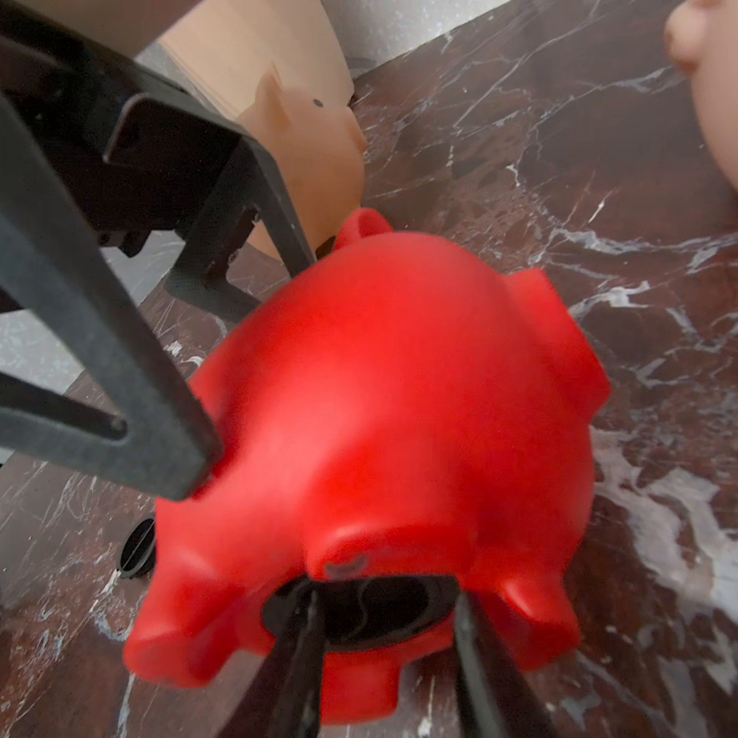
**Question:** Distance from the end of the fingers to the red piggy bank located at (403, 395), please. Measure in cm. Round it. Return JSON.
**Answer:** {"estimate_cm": 5}

